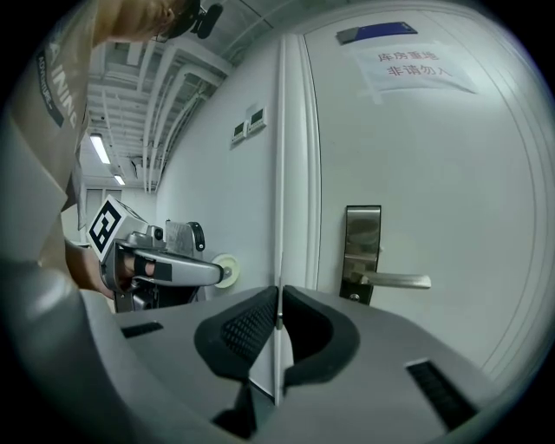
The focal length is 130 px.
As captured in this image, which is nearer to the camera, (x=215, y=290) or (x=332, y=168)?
(x=332, y=168)

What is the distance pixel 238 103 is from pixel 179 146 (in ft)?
5.040

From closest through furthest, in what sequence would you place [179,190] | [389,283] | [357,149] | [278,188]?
[389,283] → [357,149] → [278,188] → [179,190]

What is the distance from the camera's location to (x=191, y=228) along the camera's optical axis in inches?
12.45

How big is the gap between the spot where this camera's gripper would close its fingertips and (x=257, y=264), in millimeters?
333

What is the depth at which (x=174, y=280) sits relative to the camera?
0.112 meters

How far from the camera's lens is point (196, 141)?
0.895 metres

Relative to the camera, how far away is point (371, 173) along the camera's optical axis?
228 millimetres

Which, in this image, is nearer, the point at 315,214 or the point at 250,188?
the point at 315,214

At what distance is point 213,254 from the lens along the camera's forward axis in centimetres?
61.7

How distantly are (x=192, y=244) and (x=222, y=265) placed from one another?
150 mm

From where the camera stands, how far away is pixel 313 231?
30.5 cm

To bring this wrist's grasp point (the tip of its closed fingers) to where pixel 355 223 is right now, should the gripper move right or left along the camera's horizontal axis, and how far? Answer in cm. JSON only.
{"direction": "right", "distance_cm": 16.1}

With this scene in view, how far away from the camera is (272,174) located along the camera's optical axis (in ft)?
1.237

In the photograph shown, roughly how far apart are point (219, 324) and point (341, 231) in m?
0.276

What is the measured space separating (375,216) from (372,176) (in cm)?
8.3

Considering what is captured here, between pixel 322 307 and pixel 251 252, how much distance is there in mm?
398

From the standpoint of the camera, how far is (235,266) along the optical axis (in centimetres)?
46.6

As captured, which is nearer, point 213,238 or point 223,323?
point 223,323

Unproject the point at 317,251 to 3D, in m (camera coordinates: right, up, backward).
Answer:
(0.090, -0.070, -0.301)

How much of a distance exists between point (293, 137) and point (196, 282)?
37.2 centimetres

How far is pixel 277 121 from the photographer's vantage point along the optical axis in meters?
0.330

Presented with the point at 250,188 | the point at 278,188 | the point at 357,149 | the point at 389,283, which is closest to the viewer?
the point at 389,283

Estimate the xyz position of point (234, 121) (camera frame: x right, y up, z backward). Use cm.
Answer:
(-22.3, 49.1, -53.0)

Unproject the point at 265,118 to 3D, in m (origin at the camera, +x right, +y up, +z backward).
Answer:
(-0.050, 0.366, -0.390)

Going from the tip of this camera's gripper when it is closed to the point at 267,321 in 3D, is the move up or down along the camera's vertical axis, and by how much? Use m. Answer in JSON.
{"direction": "down", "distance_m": 0.020}

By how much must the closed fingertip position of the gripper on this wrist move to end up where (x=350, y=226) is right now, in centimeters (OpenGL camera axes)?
(15.3, 4.3, -14.4)
